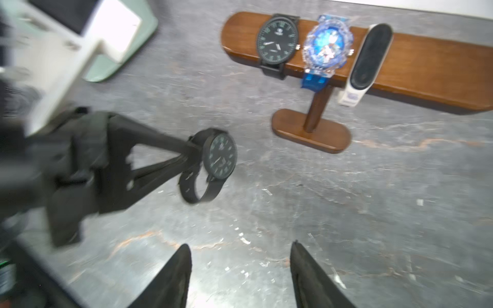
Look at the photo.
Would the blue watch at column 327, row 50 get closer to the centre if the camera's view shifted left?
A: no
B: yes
A
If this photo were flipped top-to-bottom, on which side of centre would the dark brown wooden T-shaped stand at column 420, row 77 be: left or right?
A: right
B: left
A
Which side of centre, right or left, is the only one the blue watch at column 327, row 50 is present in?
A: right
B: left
A
